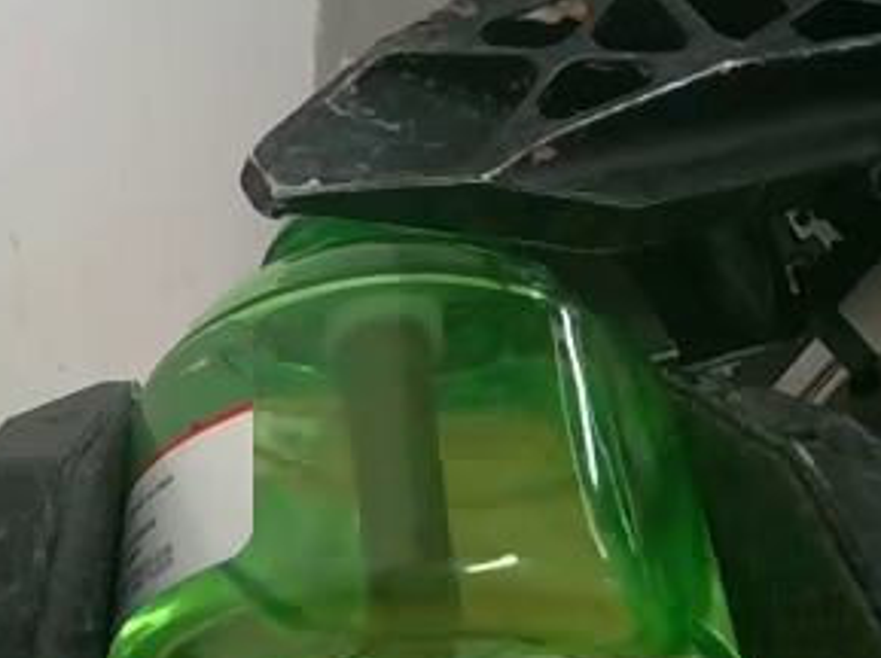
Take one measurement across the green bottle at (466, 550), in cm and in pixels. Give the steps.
Actual size ≈ 3.9 cm
Edges: (128, 510), (718, 580)
Apparent size = √((718 - 128)² + (580 - 510)²) = 594 px
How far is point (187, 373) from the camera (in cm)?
8.6
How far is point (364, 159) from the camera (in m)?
0.089
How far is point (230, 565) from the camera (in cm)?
7.2
